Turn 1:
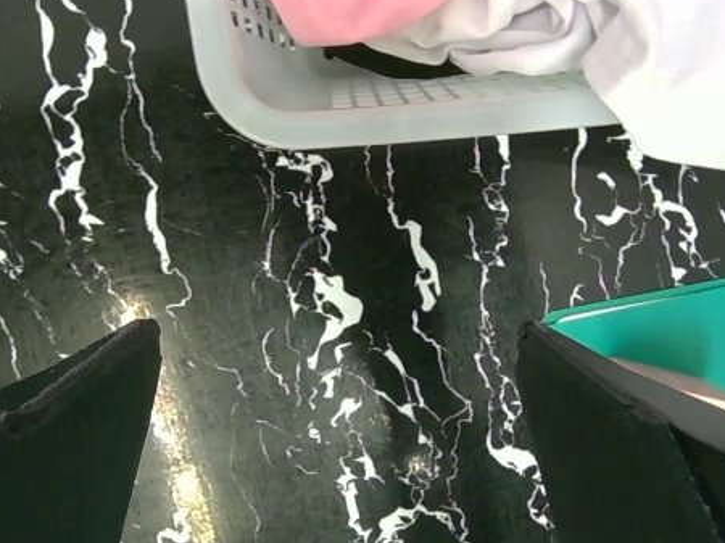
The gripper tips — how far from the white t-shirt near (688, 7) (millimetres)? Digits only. 190
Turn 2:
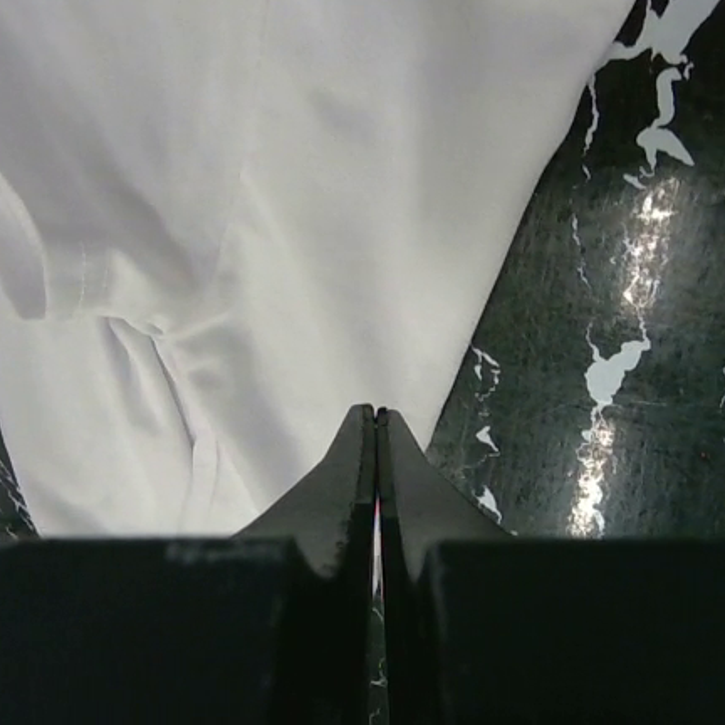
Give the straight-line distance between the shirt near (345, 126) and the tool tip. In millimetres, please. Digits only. 78
